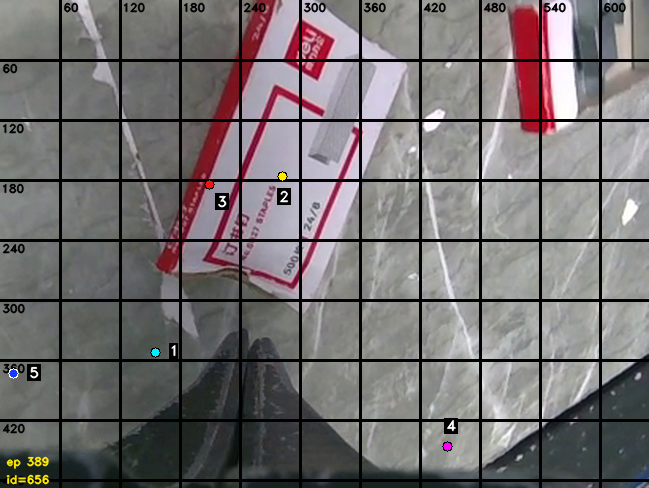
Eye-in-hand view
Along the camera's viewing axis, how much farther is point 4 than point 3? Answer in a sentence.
Along the optical axis, point 4 is offset behind point 3 by 0.084 m.
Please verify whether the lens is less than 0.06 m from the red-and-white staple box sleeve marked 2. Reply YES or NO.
NO
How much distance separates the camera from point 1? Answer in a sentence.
Along the camera's viewing axis, point 1 is 0.150 m out.
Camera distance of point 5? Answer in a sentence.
Seen from the camera, point 5 lies at a depth of 0.132 m.
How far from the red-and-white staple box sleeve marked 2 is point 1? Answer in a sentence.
Going straight from point 1 to the red-and-white staple box sleeve marked 2 covers 0.053 m.
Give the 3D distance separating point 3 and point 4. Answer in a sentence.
The 3D distance between point 3 and point 4 comes to 0.138 m.
